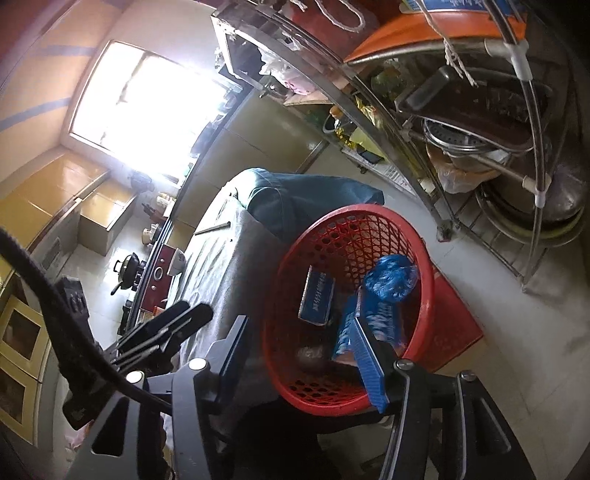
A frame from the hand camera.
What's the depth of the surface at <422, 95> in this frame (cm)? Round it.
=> 33
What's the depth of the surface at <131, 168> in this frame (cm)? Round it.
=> 173
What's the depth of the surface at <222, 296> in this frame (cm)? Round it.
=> 33
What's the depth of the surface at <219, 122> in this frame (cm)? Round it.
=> 139
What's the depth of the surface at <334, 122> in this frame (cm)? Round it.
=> 88
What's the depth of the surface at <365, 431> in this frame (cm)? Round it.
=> 58
